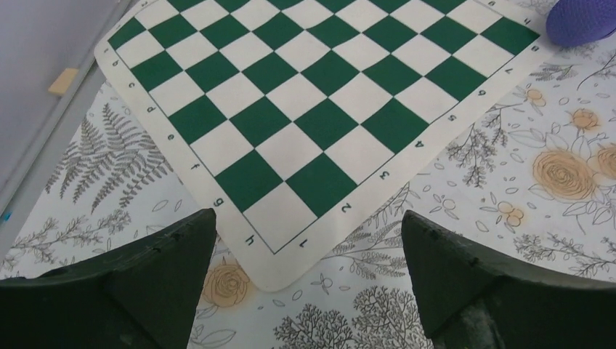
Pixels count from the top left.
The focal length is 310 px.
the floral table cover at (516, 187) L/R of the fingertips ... right
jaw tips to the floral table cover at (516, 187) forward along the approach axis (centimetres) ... 5.0
